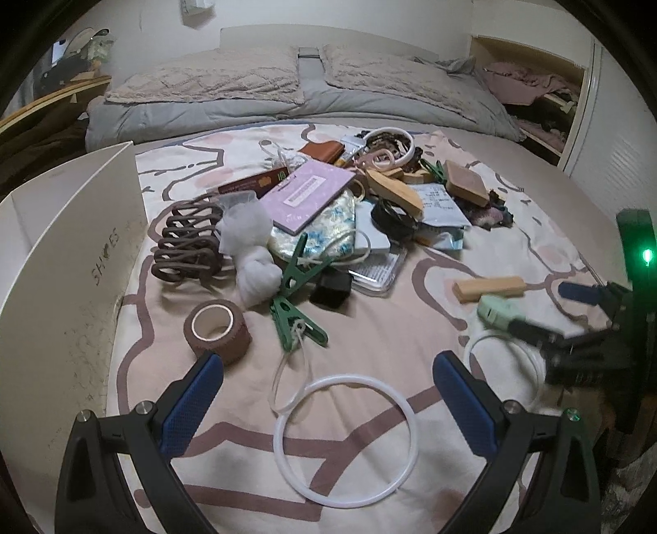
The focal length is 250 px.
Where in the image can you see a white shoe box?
(62, 263)

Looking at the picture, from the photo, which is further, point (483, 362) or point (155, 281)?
point (155, 281)

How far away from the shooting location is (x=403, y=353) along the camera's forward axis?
6.47 inches

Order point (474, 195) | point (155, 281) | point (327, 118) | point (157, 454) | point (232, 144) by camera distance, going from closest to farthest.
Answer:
point (157, 454)
point (155, 281)
point (474, 195)
point (232, 144)
point (327, 118)

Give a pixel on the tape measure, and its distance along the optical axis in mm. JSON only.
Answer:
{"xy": [495, 310], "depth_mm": 182}

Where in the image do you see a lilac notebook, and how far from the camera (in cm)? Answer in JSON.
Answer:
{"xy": [306, 193], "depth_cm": 23.6}

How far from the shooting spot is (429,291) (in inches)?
8.18

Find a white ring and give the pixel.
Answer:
[346,440]

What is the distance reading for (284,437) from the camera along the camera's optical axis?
0.408 feet

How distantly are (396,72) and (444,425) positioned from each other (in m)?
1.09

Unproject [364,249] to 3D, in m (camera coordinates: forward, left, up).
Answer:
(0.212, -0.033, 0.027)

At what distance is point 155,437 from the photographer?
0.05m

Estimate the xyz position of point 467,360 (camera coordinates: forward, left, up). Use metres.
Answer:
(0.159, -0.104, -0.058)

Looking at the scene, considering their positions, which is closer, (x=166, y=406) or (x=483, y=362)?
(x=166, y=406)

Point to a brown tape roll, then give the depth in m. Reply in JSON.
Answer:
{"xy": [217, 331], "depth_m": 0.155}

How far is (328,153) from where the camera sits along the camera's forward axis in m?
0.32

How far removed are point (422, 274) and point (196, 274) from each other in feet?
0.67

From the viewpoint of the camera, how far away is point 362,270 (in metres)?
0.21

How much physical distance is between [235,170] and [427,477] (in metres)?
0.43

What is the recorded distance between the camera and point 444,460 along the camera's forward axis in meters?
0.11

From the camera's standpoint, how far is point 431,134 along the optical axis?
547mm

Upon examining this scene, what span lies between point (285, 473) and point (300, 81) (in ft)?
3.32
